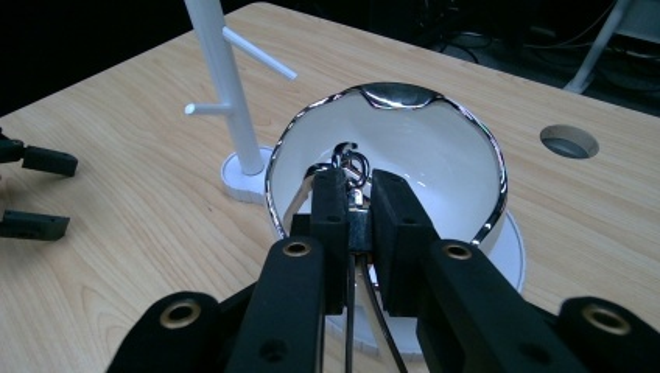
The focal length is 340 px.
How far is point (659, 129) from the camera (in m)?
0.322
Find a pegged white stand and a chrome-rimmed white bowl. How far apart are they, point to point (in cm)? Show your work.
Pegged white stand: at (243, 167), depth ~ 29.6 cm
Chrome-rimmed white bowl: at (422, 140), depth ~ 23.1 cm
Offset across the image ~ 13.9 cm
Depth offset = 29.6 - 23.1 = 6.5 cm
Distance = sqrt(offset across the image**2 + depth offset**2) = sqrt(13.9**2 + 6.5**2) = 15.3 cm
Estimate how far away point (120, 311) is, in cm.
24.0
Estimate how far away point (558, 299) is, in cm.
22.3
